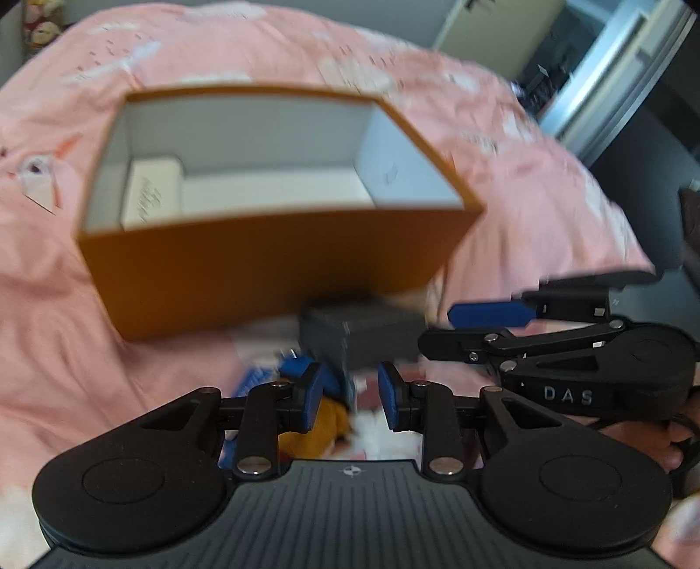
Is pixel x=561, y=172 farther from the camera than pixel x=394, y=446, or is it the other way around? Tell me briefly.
Pixel x=561, y=172.
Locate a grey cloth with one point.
I can't see the grey cloth here.
